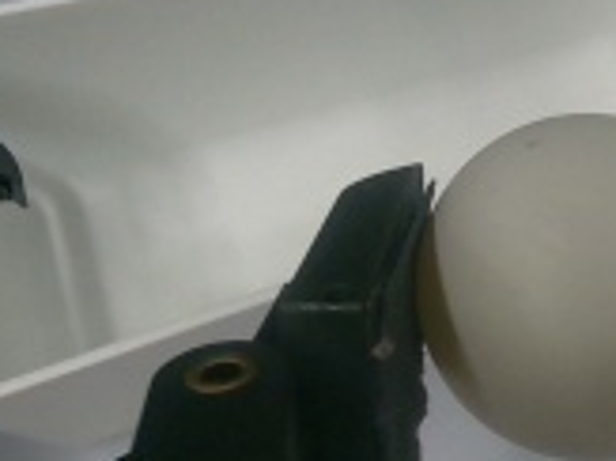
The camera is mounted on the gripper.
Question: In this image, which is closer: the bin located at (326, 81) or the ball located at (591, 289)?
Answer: The ball.

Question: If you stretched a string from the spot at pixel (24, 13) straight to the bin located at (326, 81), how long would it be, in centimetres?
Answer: 10.0 cm.

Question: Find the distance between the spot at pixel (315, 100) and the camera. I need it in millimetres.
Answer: 300 mm.

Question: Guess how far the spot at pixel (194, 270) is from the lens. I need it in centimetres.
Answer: 30.0 cm.

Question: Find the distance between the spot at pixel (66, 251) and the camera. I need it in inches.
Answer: 11.8 in.

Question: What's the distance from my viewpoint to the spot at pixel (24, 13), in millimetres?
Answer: 228 mm.

